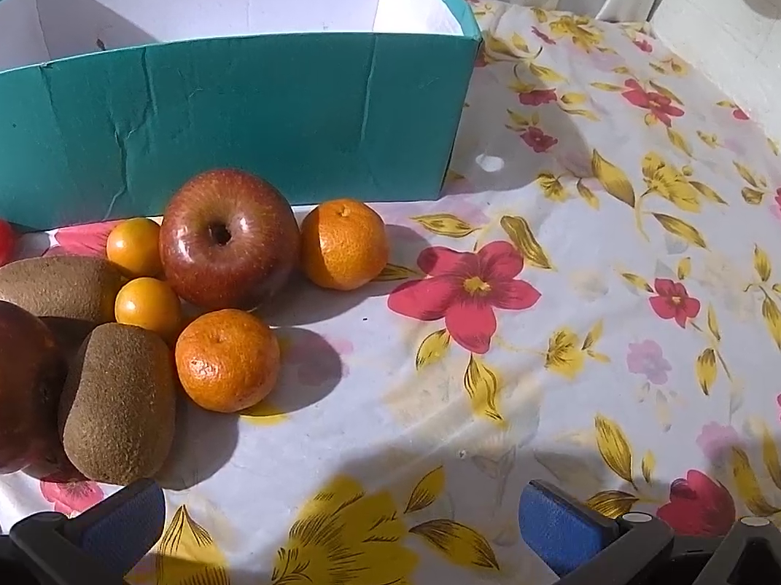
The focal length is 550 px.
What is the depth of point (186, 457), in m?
0.222
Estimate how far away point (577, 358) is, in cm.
26.4
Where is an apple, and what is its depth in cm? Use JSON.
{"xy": [229, 235], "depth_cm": 23.2}
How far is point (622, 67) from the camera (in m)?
0.461
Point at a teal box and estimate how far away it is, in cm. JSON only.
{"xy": [310, 61], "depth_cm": 22.1}
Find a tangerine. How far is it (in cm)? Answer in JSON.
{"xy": [224, 353], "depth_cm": 21.1}
